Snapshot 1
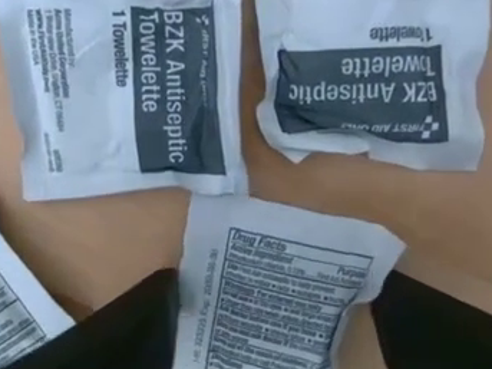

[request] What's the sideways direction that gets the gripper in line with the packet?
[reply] right
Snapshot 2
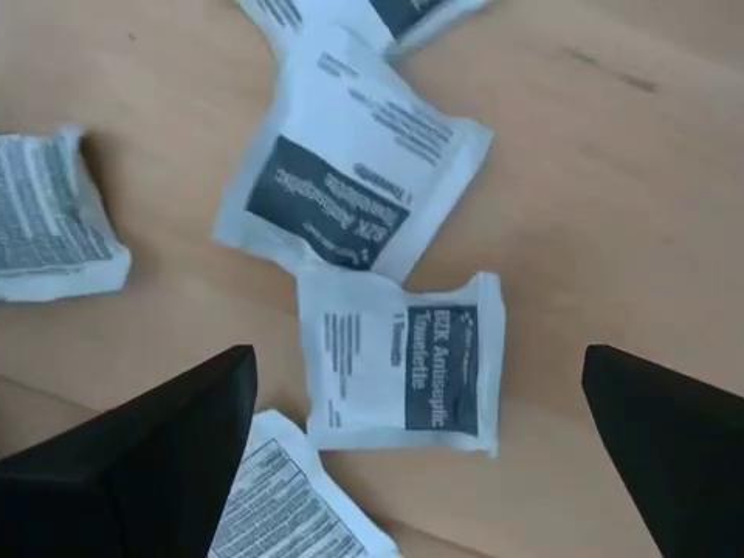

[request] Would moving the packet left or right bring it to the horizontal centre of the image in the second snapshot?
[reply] right
